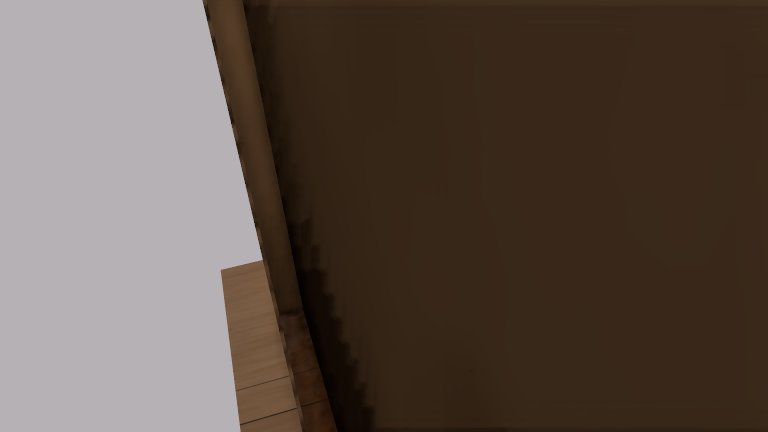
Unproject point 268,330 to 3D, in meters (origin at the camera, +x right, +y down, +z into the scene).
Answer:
(-0.374, 0.370, 1.878)

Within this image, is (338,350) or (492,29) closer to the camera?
(492,29)

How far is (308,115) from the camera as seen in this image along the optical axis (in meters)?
0.65

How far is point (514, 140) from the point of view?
0.18 meters

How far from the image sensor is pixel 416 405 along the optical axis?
0.42m

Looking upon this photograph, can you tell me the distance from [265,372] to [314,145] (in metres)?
1.24

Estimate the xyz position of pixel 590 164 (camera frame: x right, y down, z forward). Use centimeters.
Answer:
(5.0, -1.2, 14.1)

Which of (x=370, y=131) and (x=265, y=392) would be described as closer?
(x=370, y=131)

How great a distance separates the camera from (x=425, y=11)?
0.23 meters

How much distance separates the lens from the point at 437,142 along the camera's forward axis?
246 millimetres

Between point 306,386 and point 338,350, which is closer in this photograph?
point 338,350

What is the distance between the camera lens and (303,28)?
1.766 ft

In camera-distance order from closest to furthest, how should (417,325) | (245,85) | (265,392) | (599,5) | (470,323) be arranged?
(599,5) → (470,323) → (417,325) → (245,85) → (265,392)

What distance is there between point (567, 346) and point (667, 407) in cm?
4.2

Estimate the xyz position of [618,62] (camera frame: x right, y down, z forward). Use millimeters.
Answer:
(49, -32, 122)

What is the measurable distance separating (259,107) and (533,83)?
1.43 meters

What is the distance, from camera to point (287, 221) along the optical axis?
1634 millimetres

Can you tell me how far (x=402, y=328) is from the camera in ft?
1.33

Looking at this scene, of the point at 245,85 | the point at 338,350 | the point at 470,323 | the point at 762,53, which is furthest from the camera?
the point at 245,85

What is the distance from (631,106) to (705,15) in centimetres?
2.6

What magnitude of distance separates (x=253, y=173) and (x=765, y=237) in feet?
5.20

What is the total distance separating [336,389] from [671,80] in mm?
1187

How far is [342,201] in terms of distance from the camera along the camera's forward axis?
544mm
